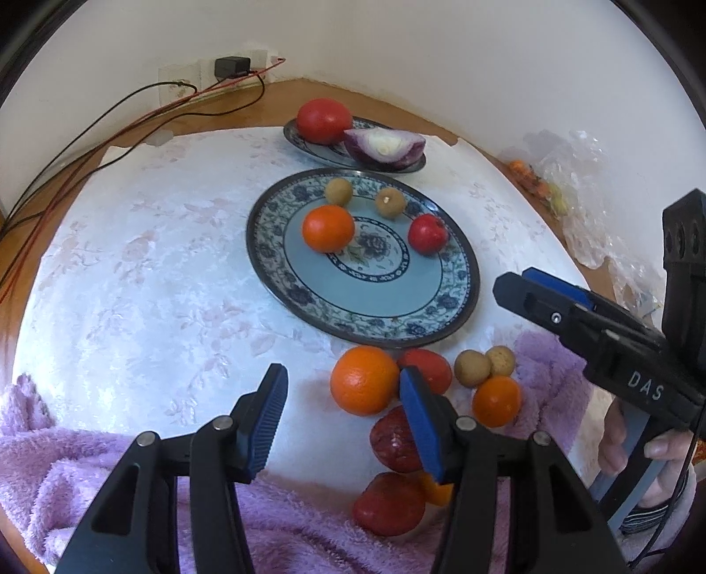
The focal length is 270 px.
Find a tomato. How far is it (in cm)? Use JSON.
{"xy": [322, 120], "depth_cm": 24.9}
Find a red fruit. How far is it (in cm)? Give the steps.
Pixel: (427, 238)
Opposite edges: (413, 220), (442, 248)
Apparent span = √((442 - 413)² + (248 - 220)²) = 40 px
Actual span ≈ 3.0 cm
Depth = focal length × actual span / apparent span = 270 × 3.0 / 40 = 20.2 cm
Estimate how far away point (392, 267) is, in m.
0.193
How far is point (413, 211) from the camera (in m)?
0.233
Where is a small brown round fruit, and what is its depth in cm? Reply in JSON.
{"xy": [471, 367], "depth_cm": 14.6}
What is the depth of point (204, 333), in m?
0.141
